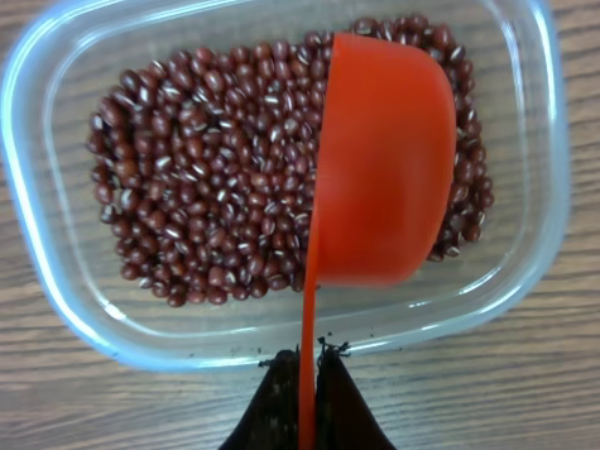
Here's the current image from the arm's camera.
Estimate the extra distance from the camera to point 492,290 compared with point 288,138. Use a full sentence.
With point 288,138 set to zero depth, point 492,290 sits at 3.9 cm.
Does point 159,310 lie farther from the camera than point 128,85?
Yes.
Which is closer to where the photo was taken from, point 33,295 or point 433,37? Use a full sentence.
Comparing point 33,295 with point 433,37, the nearer to the camera is point 433,37.
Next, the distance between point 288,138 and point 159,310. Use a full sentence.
The 3D distance between point 288,138 and point 159,310 comes to 11.1 cm.
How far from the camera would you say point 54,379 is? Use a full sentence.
The camera depth at point 54,379 is 21.5 cm.
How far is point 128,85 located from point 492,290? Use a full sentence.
The actual distance between point 128,85 and point 492,290 is close to 17.6 cm.
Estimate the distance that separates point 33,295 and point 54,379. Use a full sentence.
The distance of point 33,295 from point 54,379 is about 4.6 cm.
